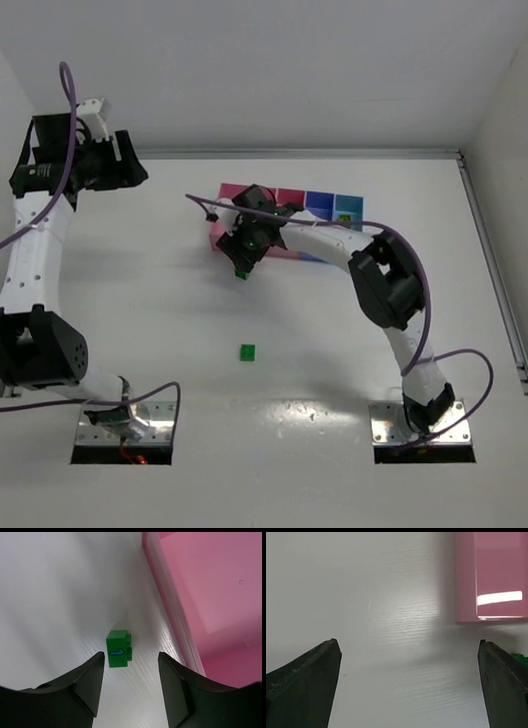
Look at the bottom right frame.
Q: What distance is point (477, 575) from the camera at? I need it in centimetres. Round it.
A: 45cm
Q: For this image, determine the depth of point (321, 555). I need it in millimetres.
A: 418mm
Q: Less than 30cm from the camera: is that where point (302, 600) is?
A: no
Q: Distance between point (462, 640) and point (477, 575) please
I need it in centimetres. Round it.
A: 9cm
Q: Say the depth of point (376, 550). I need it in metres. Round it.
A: 0.43m
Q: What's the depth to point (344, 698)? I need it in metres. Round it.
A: 0.42m
